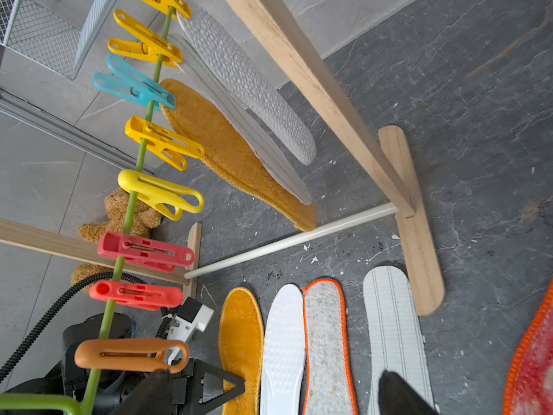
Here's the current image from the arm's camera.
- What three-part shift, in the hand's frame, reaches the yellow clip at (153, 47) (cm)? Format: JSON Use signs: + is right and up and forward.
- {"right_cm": -10, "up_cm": 11, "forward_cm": 19}
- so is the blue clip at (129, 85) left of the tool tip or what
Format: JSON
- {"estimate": true}
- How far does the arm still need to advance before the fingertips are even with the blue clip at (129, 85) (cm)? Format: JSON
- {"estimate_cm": 16}
